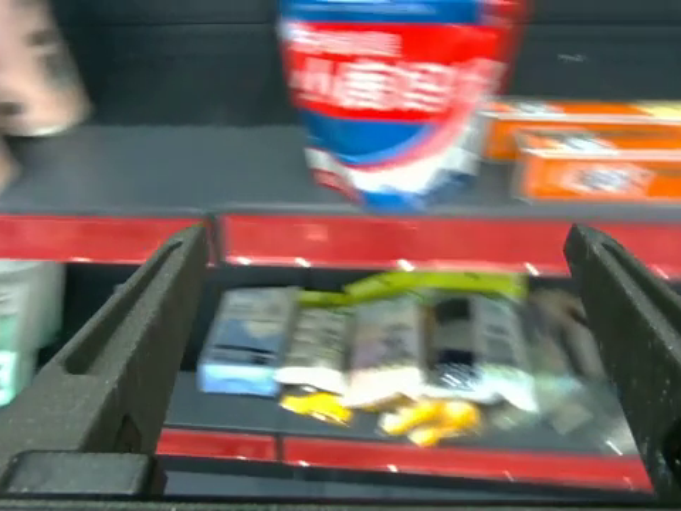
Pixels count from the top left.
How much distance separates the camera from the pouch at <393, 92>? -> 30.5 cm
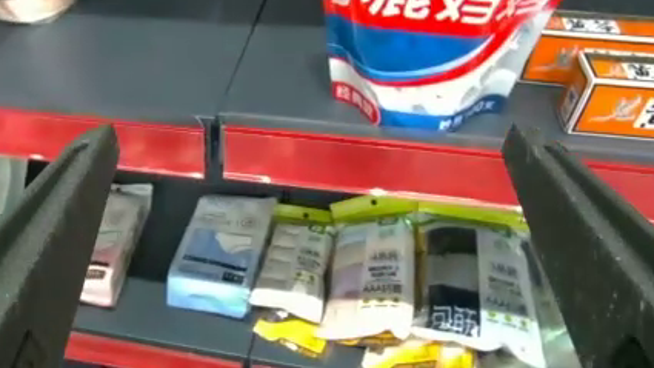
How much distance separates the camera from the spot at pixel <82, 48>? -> 41.7 cm
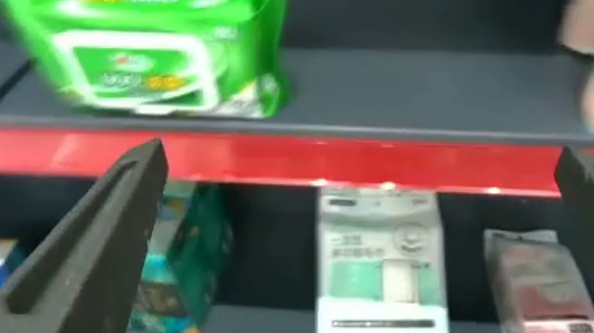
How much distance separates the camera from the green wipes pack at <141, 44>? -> 36.3 cm
